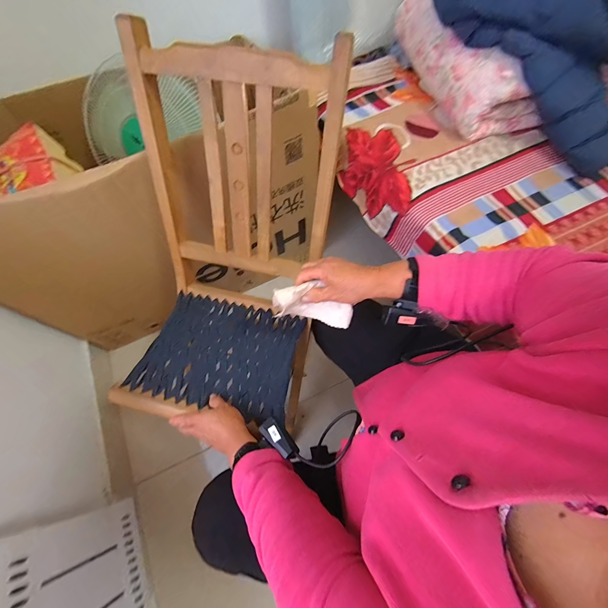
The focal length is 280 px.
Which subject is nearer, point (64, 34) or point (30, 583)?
point (30, 583)

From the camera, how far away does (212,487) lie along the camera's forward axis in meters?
0.466

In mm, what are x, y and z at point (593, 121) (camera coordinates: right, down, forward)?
(703, -444, 690)

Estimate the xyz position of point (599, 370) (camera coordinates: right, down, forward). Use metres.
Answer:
(0.192, 0.043, 0.185)

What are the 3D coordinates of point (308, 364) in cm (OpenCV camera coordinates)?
(1.4, 20.6, 96.3)

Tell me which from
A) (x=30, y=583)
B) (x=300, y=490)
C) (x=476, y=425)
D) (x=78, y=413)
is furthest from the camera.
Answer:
(x=78, y=413)

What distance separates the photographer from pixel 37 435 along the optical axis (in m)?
0.724

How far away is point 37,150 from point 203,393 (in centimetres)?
68.8

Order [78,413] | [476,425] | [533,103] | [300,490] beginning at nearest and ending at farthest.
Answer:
[476,425] < [300,490] < [533,103] < [78,413]

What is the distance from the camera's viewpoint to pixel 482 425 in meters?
0.233

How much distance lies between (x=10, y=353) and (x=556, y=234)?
138.0 centimetres

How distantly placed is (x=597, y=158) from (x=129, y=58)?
1062 mm

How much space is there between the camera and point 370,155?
79.2 cm

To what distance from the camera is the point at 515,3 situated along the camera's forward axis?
62.1 cm

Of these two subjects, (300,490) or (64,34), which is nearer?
(300,490)

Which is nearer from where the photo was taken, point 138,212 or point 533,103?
point 138,212

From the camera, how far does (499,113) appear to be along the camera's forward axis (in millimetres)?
779

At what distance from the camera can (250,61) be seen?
389 mm

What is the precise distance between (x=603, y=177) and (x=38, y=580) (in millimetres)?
1440

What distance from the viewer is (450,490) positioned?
8.30 inches

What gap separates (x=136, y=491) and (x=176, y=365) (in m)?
0.555

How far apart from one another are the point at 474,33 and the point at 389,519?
3.483 feet

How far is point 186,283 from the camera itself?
2.163 ft
